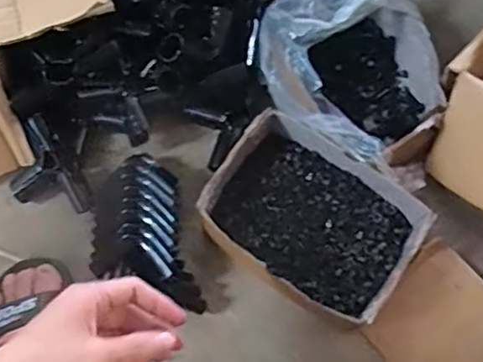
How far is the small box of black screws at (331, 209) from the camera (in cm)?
67.9
